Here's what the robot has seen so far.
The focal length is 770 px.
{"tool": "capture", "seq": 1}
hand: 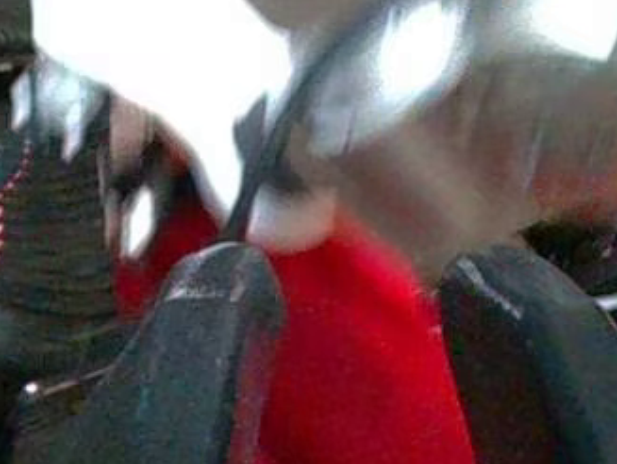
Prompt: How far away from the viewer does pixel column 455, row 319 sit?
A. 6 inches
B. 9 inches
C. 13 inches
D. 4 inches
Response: D

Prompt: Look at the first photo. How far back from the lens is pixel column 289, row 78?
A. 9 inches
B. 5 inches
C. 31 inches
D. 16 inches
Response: A

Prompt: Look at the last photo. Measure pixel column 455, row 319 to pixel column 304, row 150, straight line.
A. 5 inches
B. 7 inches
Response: A

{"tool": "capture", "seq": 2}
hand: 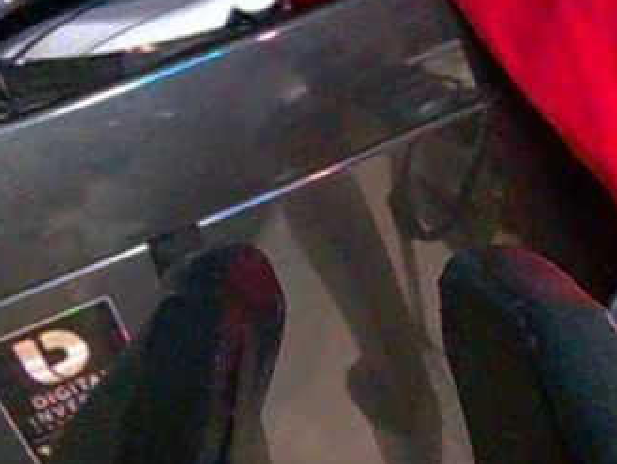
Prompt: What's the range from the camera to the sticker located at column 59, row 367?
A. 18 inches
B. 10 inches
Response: B

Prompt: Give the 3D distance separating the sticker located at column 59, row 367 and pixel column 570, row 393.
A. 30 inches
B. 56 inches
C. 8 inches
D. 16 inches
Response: C

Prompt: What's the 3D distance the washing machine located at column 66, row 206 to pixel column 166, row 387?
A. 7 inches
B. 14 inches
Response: A

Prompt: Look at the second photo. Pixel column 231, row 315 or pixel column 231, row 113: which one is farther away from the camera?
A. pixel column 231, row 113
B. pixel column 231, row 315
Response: A

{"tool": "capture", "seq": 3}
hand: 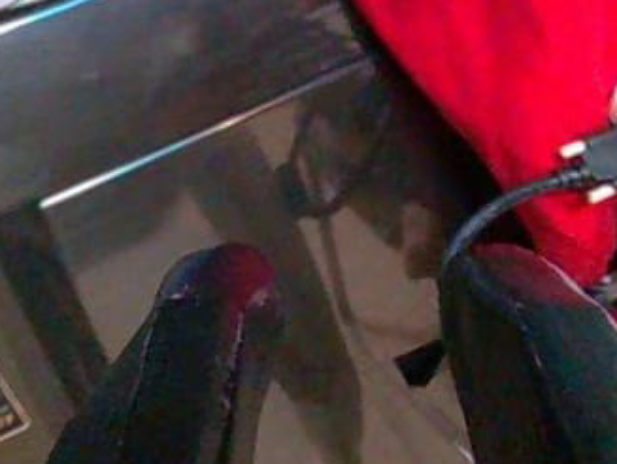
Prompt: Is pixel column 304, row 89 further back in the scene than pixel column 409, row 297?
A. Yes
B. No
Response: B

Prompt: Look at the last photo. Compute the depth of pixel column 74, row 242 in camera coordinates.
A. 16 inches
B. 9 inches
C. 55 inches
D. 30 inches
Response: B

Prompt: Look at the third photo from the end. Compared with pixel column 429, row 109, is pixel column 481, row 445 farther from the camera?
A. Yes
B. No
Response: B

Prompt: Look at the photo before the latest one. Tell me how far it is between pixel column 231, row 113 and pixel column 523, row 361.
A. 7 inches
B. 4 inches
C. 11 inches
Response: A

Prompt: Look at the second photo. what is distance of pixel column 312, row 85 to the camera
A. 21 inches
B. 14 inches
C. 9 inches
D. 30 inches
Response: C

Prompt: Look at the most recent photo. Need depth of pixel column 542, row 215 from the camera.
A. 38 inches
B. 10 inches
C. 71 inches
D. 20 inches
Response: B

